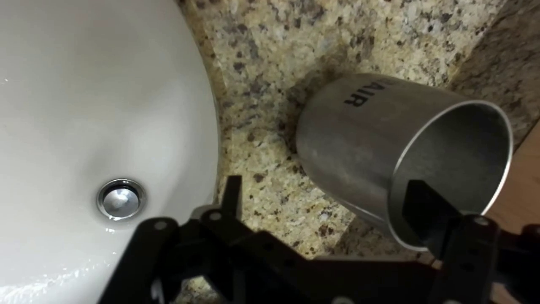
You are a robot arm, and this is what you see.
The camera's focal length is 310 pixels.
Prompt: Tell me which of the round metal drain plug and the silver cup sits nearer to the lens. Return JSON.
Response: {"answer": "silver cup"}

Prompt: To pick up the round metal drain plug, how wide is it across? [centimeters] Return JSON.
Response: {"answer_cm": 5.1}

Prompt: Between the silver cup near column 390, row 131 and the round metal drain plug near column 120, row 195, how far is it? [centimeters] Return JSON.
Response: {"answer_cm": 31.0}

